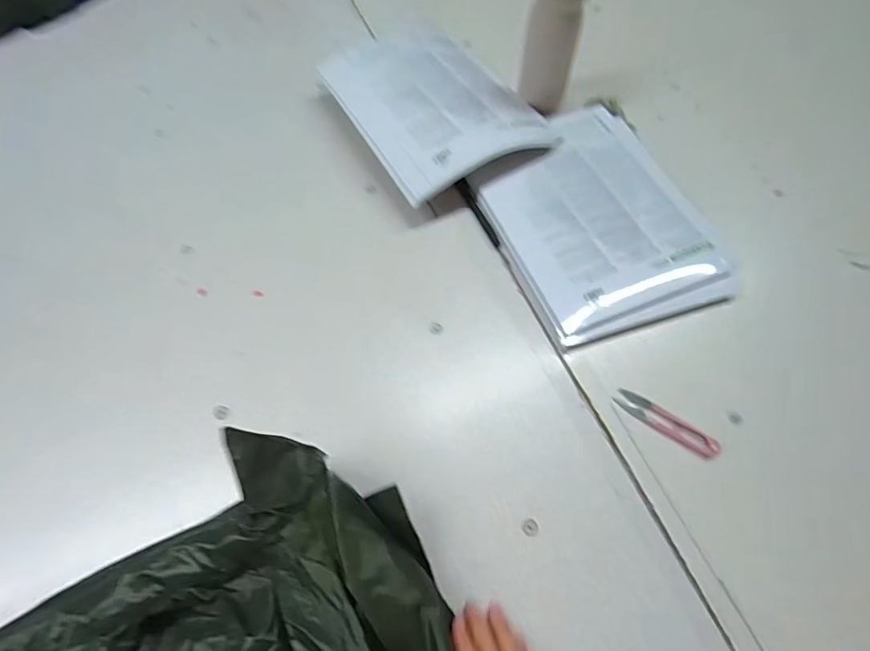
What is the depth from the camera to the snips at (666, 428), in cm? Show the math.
Edges: (618, 394), (719, 455)
True size parallel to the image plane ≈ 11.8 cm
Size in pixels = sqrt((719 - 618)^2 + (455 - 394)^2) = 118 px
Focal length ≈ 490 px
Distance = focal length * true size / size in pixels = 490 * 11.8 / 118 = 49.0 cm
